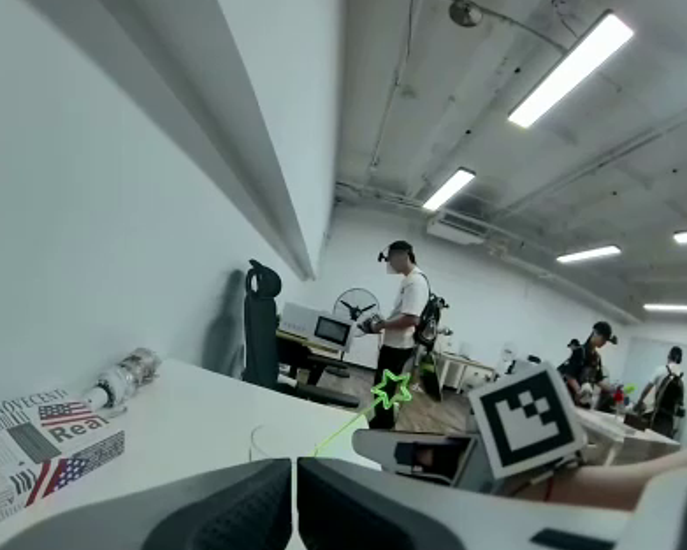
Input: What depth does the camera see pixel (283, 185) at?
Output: 114.2 centimetres
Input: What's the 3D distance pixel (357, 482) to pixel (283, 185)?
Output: 119.5 centimetres
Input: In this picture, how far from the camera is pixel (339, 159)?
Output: 396.4 centimetres
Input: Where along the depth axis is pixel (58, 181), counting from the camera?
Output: 26.6 centimetres
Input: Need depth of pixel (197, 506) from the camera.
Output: 4.8 centimetres
